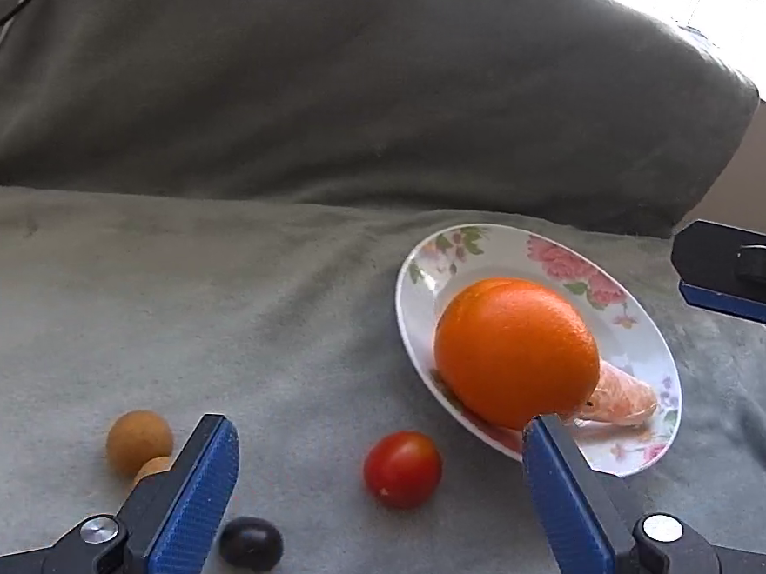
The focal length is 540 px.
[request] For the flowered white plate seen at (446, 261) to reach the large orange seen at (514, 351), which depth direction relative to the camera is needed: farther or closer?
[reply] closer
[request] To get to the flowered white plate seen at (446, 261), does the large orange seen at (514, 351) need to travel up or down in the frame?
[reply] up
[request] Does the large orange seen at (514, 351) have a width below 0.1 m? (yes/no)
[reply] yes
